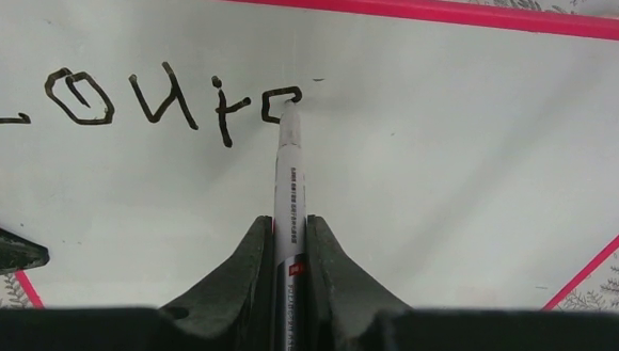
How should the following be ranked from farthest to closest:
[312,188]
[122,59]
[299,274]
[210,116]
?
1. [312,188]
2. [210,116]
3. [122,59]
4. [299,274]

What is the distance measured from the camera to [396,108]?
188 millimetres

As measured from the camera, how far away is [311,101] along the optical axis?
7.24 inches

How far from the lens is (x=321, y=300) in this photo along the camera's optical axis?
8.3cm

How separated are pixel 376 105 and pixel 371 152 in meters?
0.027

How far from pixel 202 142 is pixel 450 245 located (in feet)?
0.496

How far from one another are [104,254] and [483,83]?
0.708 ft

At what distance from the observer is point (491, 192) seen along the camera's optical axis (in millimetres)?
229

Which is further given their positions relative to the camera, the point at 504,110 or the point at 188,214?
the point at 188,214

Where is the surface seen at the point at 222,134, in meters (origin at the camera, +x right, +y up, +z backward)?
(-0.037, 0.017, -0.195)

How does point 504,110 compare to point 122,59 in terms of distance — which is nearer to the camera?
point 122,59

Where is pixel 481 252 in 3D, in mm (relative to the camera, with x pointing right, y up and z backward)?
(99, -44, -268)

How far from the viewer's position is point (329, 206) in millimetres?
233

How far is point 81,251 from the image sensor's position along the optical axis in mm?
256

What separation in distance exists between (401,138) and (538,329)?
17.0 cm

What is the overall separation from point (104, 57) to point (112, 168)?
0.060m

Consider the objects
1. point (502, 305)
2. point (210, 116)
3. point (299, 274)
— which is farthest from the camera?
point (502, 305)

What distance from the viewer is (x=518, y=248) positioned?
0.266m

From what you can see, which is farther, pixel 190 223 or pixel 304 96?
pixel 190 223

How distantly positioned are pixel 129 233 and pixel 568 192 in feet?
0.740

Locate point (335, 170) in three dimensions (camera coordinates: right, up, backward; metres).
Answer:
(0.012, 0.002, -0.214)

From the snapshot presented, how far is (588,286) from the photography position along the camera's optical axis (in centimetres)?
41.2

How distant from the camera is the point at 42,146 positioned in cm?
19.7
